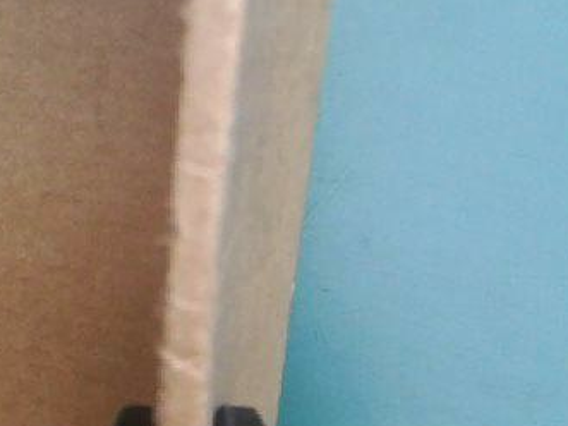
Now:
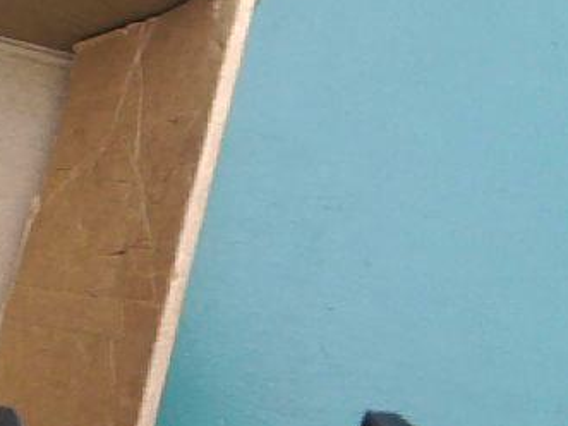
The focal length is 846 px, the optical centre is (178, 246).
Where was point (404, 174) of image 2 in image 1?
[430, 140]
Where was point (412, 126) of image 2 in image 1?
[442, 86]
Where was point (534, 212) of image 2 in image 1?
out of view
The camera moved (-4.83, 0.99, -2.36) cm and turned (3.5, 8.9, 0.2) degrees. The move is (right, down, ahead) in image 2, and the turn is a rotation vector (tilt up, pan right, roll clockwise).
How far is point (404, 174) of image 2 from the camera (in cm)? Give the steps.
Same point in image 1: (430, 140)
Lens distortion: small
Corrected for the turn = (430, 140) rotated by (-3.5, -8.9, -0.2) degrees = (291, 194)
Parallax in x = 291 - 404 = -113 px
Pixels from centre = 291 - 178 = 113 px
Depth = (focal length × move right - pixels from centre × move ahead) / parallax = (846 × (-4.83) - 113 × (-2.36)) / (-113) = (-4086.18 - (-266.68)) / (-113) = -3819.5 / (-113) = 33.8 cm
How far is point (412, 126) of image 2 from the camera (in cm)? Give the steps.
Same point in image 1: (442, 86)
Lens distortion: small
Corrected for the turn = (442, 86) rotated by (-3.5, -8.9, -0.2) degrees = (301, 143)
Parallax in x = 301 - 412 = -111 px
Pixels from centre = 301 - 178 = 123 px
Depth = (focal length × move right - pixels from centre × move ahead) / parallax = (846 × (-4.83) - 123 × (-2.36)) / (-111) = (-4086.18 - (-290.28)) / (-111) = -3795.9 / (-111) = 34.2 cm
